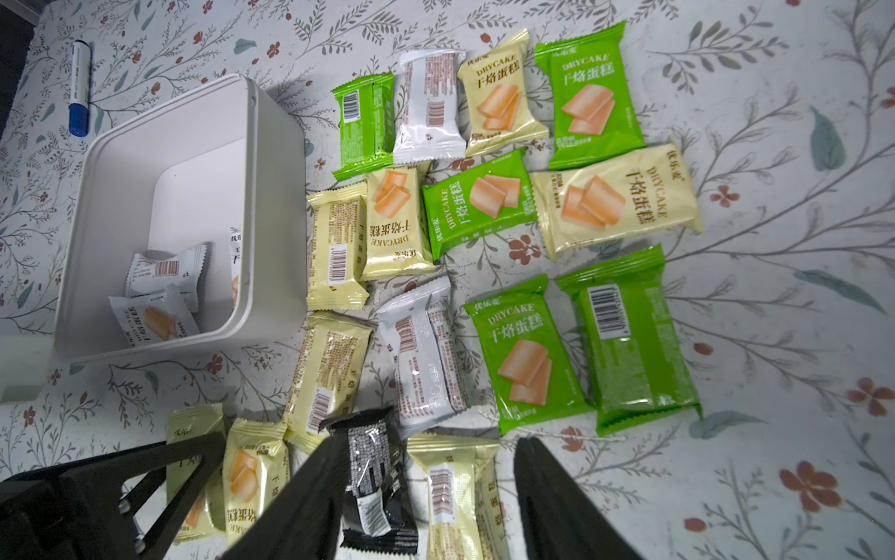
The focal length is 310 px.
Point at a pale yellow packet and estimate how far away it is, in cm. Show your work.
Position in the image: (629, 195)
Edge pixels: (607, 160), (624, 237)
Span in the image = √((624 - 607)² + (237 - 160)²) = 79 px
Real span ≈ 4.3 cm
Depth = focal length × real span / span in the image = 310 × 4.3 / 79 = 16.9 cm
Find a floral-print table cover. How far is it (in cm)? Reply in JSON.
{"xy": [762, 82], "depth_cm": 18.2}
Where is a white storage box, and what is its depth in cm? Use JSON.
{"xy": [200, 168], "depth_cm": 31.6}
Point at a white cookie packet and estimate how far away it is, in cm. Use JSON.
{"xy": [415, 318], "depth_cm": 20.2}
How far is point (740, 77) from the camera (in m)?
0.186
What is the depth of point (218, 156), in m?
0.311
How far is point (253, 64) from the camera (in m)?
0.329
